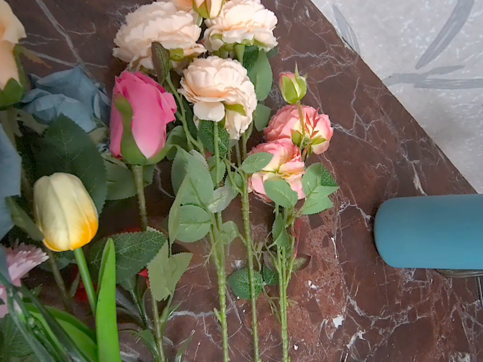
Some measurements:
If this photo were printed across a two-page spread, which page would the blue vase be on, left or right?
=> right
Drawing a vertical line through the pink rose seen at [305, 127], how many of the blue vase and the pink rose seen at [305, 127] lie strictly to its right in the picture: one or none?
=> one
If one were laid flat on top of the other, which could completely hide the other from above, the pink rose seen at [305, 127] or the blue vase?
=> the blue vase
Is it a mistake to try to cover the blue vase with a cloth cut exactly to the outline of the pink rose seen at [305, 127]?
=> yes
